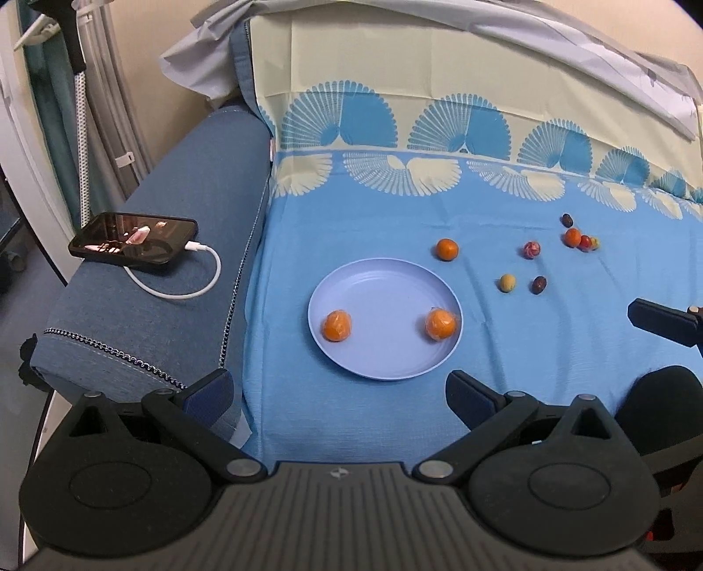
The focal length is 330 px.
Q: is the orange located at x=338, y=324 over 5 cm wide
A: No
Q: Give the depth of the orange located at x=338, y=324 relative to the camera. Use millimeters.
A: 398 mm
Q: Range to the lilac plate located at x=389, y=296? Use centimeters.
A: 45.8 cm
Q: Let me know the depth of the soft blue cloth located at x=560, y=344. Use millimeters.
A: 389 mm
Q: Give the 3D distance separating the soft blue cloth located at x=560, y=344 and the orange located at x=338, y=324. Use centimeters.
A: 32.0 cm
